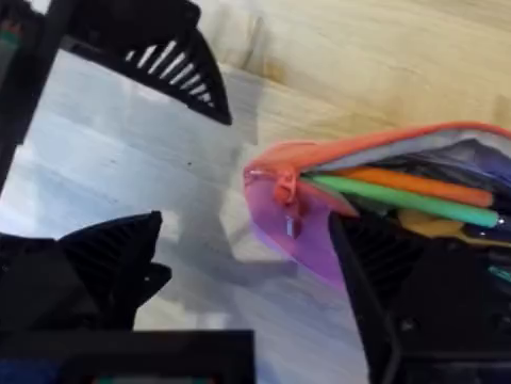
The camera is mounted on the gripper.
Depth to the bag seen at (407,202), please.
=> approx. 239mm
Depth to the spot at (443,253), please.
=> approx. 140mm
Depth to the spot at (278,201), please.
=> approx. 217mm
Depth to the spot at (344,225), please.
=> approx. 169mm
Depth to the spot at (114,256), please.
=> approx. 149mm
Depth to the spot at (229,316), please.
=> approx. 296mm
